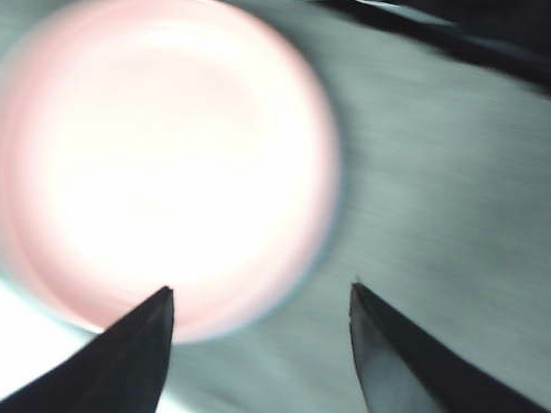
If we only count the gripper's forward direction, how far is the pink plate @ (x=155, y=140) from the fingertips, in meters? 0.198 m.
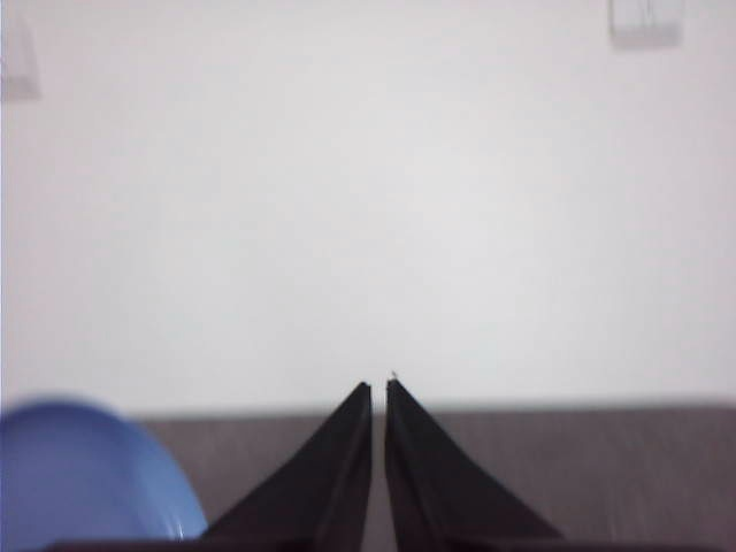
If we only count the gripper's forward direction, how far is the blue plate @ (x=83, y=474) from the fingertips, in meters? 0.169 m.
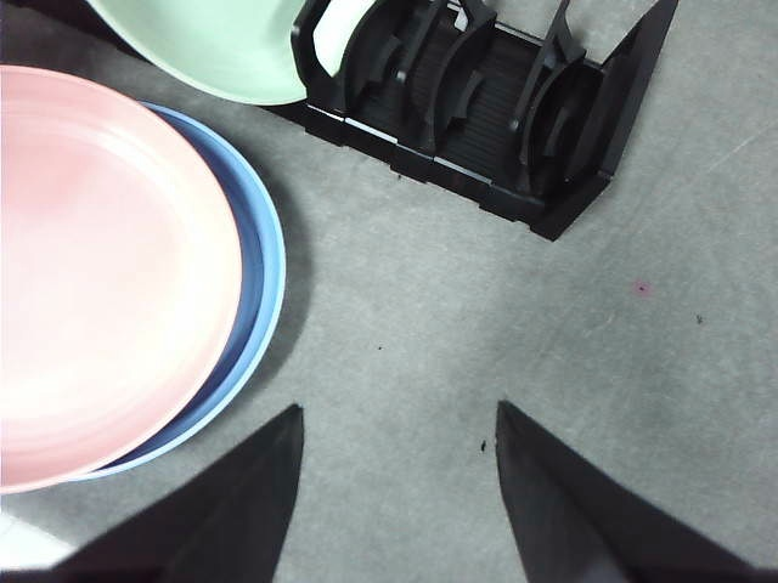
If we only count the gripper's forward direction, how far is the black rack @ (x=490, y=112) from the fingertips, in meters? 0.250 m.
